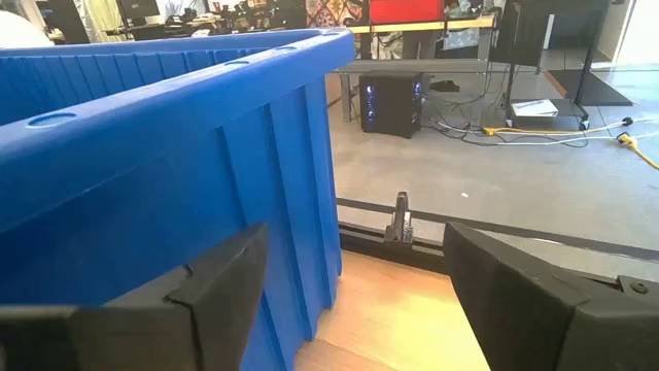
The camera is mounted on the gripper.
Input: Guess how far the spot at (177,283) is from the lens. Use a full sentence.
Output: The range from the camera to the spot at (177,283) is 0.07 meters.
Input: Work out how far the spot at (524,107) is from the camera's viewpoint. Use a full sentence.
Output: In camera coordinates, the spot at (524,107) has a depth of 2.79 meters.
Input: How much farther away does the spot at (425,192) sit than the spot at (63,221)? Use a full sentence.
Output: The spot at (425,192) is more remote from the camera than the spot at (63,221) by 1.96 meters.
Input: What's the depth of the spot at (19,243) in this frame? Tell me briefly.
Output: The spot at (19,243) is at a depth of 0.07 meters.
